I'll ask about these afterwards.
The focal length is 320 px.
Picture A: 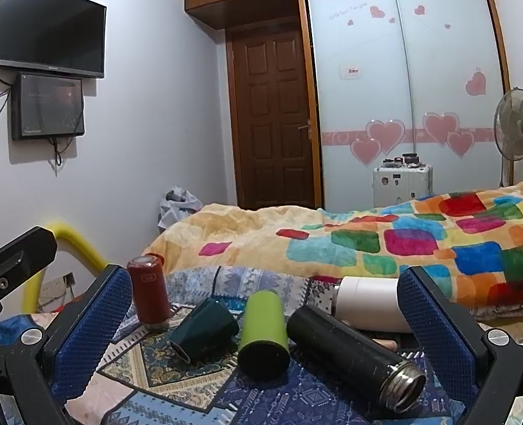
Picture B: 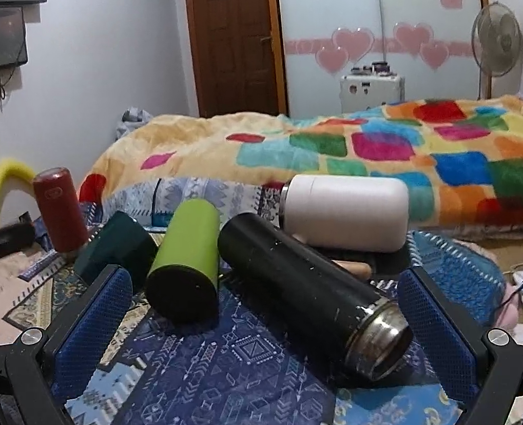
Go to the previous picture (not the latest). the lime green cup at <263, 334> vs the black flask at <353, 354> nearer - The black flask
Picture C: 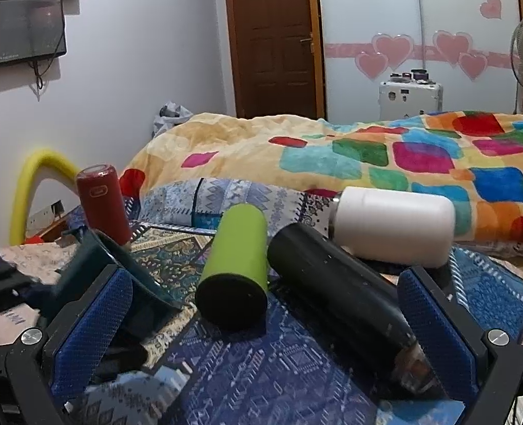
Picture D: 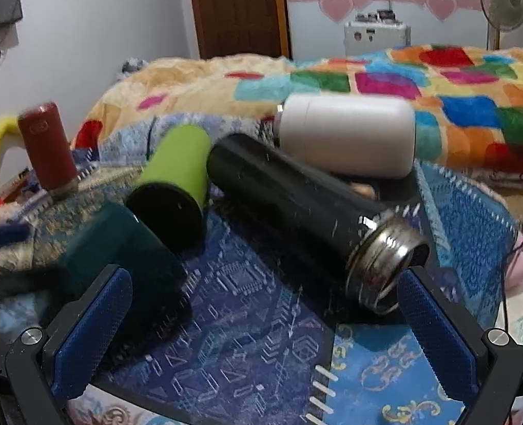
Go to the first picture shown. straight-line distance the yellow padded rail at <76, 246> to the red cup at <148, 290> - 46.2 inches
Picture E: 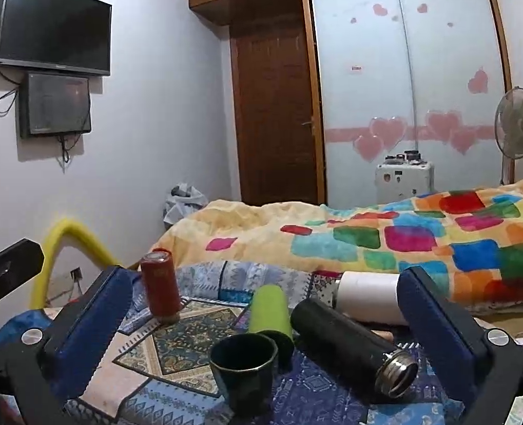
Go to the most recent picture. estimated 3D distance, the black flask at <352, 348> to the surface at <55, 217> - 56.7 inches
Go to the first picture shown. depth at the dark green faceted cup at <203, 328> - 16.2 inches
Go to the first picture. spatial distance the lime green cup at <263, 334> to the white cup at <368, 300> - 6.3 inches
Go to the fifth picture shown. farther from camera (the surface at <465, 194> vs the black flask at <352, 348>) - The surface at <465, 194>
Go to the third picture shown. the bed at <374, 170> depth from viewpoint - 26.7 inches
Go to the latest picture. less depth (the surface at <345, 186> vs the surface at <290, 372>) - The surface at <290, 372>
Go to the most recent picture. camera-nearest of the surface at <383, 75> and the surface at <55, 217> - The surface at <55, 217>
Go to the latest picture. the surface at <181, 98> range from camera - 90.9 inches
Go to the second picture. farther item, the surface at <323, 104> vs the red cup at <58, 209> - The surface at <323, 104>
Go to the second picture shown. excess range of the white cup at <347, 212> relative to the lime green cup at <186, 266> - 2.4 inches
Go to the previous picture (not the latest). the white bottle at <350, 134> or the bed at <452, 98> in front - The white bottle
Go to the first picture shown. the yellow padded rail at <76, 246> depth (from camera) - 54.8 inches
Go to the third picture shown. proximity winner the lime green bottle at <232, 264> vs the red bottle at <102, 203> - The lime green bottle
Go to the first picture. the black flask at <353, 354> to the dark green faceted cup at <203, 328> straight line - 8.0 inches
